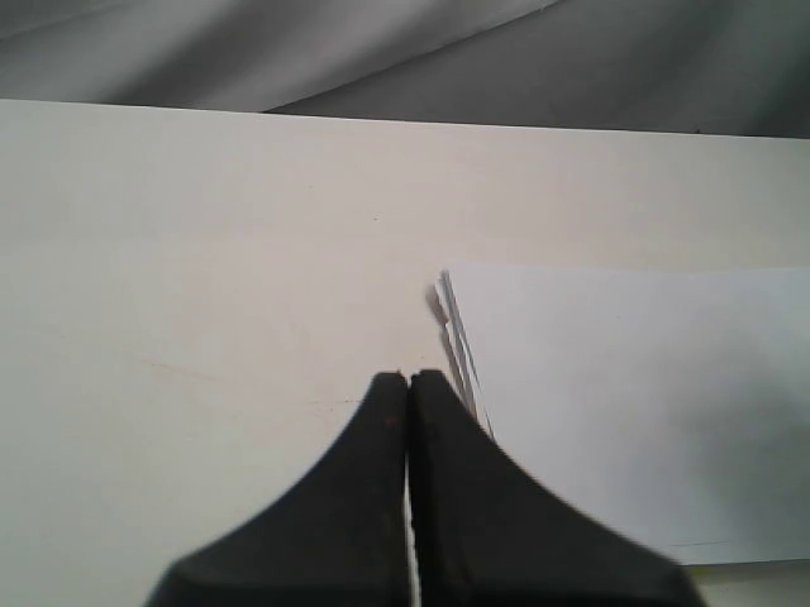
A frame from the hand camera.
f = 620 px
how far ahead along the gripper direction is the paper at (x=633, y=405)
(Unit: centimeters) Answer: ~21.0 cm
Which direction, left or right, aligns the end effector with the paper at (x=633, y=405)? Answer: Right
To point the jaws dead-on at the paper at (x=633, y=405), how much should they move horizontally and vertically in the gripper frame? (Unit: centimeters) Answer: Right: 13.1 cm / down: 12.5 cm
